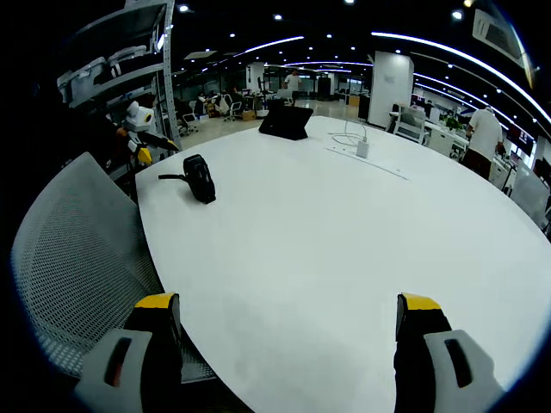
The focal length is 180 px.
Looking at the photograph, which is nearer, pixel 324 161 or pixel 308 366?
pixel 308 366

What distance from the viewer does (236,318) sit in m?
0.18

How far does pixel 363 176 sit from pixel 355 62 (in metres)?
6.86

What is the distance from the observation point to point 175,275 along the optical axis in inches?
8.66

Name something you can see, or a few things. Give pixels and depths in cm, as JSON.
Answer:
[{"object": "tape measure", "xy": [199, 179], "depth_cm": 33.1}]

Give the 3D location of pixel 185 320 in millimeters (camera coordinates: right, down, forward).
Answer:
(-118, 134, 171)

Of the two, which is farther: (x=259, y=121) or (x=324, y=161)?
(x=259, y=121)

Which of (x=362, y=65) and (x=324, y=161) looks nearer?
(x=324, y=161)

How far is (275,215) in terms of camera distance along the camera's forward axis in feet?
1.05

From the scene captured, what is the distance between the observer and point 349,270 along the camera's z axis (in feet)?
0.75

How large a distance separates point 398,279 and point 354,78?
707.5 centimetres

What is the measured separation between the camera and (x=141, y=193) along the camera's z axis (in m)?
0.41

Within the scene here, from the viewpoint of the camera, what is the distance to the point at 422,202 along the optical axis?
13.72 inches

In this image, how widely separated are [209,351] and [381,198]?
41.0cm

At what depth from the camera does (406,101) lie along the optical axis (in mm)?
3811

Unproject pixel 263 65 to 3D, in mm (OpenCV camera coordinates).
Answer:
(-678, -5261, 5042)

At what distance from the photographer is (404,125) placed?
2.19m

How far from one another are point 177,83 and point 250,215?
6.91 metres
